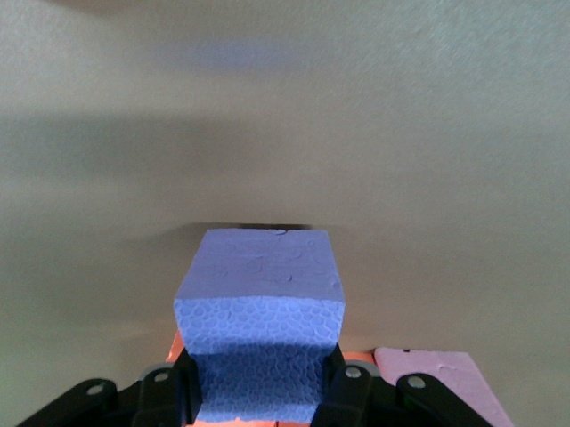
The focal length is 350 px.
What is the true 3D distance from the pebbled purple foam cube seen at [258, 334] to pixel [427, 123]? Measure in meters. No need to be exact. Answer in JSON.

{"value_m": 0.12}

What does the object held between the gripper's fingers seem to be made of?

It seems to be made of foam.

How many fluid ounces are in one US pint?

There are 16 US fluid ounces in one US pint.

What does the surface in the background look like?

It is a plain, smooth, greyish-beige surface with a slight sheen and some soft shadows.

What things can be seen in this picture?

There is a bluish-purple block held by two black gripper fingers, with some orange and a pink block partly in view behind them.

Judging from the image, how far is pixel [248, 130] from pixel [402, 350]? Measure in meters. No need to be exact. Answer in JSON.

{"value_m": 0.16}

